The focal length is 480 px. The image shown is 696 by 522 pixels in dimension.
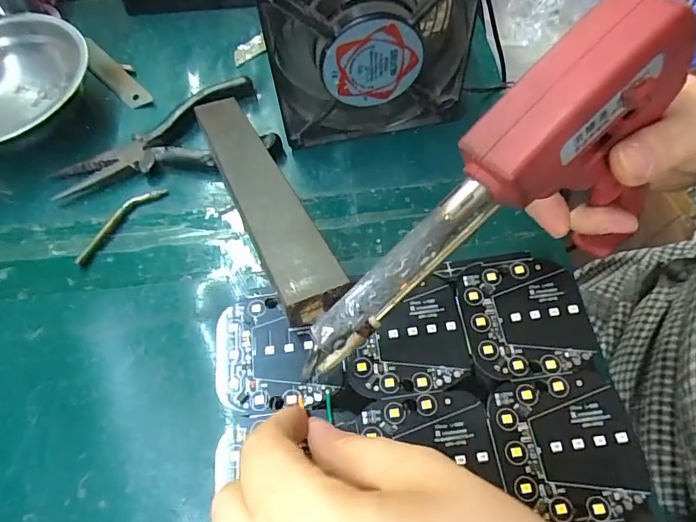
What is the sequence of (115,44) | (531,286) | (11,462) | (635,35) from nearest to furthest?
1. (635,35)
2. (531,286)
3. (11,462)
4. (115,44)

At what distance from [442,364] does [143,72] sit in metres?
0.325

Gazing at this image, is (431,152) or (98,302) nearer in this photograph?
(98,302)

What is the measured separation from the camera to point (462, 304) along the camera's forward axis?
0.718 ft

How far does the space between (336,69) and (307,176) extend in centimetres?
7.3

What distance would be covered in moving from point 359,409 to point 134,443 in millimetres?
132

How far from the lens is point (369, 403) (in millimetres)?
200

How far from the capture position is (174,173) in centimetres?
33.2

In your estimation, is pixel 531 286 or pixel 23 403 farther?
pixel 23 403

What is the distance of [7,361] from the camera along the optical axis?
0.903 feet

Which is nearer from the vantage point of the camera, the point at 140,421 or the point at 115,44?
the point at 140,421

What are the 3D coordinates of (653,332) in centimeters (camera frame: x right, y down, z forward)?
(21.3, 5.0, 33.8)

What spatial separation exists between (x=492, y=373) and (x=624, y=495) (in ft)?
0.204

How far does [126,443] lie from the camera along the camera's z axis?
253 millimetres

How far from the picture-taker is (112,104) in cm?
36.4

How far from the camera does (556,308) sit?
215mm

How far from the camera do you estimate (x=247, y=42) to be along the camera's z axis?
38.8 centimetres

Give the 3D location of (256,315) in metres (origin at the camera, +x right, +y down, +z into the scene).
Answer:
(-0.042, 0.025, 0.220)

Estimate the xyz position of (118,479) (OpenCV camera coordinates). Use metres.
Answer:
(-0.116, 0.110, 0.245)

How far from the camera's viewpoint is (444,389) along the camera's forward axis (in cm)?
20.1

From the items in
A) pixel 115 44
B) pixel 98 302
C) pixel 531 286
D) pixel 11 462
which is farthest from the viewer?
pixel 115 44

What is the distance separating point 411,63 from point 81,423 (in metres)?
0.278

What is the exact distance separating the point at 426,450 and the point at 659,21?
154mm
